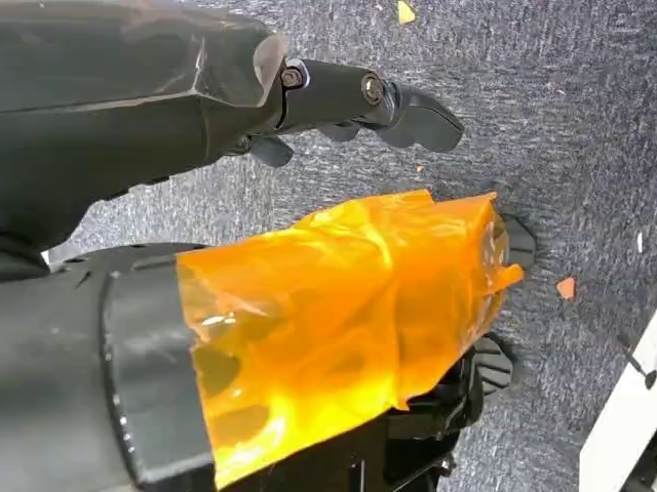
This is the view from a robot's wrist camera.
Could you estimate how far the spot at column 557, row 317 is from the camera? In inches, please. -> The camera is 24.6 inches from the spot at column 557, row 317.
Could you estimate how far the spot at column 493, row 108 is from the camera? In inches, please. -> The camera is 24.4 inches from the spot at column 493, row 108.
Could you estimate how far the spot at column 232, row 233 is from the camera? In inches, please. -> The camera is 38.1 inches from the spot at column 232, row 233.
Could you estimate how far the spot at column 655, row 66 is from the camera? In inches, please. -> The camera is 20.1 inches from the spot at column 655, row 66.
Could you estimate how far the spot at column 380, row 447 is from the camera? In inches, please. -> The camera is 9.1 inches from the spot at column 380, row 447.
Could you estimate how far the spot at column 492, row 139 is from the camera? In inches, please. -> The camera is 24.7 inches from the spot at column 492, row 139.
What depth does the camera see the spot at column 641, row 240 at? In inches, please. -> The camera is 21.7 inches from the spot at column 641, row 240.
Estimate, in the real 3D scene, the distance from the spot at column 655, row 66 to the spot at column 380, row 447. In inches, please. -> 21.8 inches
